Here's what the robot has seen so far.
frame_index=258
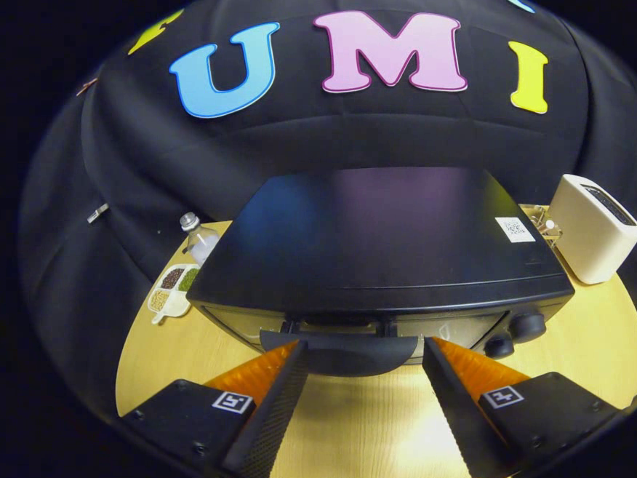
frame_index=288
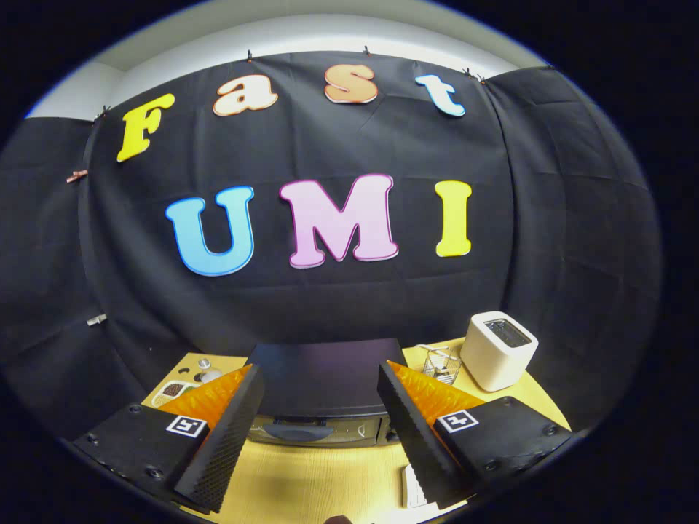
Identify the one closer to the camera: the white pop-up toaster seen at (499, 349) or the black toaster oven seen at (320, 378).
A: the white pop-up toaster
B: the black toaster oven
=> B
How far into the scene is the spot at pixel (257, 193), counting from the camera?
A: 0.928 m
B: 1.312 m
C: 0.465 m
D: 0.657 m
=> D
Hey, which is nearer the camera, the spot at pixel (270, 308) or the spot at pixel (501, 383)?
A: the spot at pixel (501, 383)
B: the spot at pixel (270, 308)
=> A
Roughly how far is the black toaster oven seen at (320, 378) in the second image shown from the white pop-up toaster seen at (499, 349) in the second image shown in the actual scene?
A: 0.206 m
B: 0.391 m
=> B
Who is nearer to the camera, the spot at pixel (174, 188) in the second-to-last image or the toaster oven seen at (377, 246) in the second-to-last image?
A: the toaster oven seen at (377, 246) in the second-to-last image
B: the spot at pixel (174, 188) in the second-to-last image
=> A
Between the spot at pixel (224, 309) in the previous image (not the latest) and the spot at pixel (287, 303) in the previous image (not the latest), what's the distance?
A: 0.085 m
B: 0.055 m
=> B
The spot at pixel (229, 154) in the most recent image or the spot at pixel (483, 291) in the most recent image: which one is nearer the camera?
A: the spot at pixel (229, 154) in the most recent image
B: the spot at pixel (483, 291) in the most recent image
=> A
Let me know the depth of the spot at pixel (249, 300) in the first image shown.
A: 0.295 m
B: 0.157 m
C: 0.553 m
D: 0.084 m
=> B
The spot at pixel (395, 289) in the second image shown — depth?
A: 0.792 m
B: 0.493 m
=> A
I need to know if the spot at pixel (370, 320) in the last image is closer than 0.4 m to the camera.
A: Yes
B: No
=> B
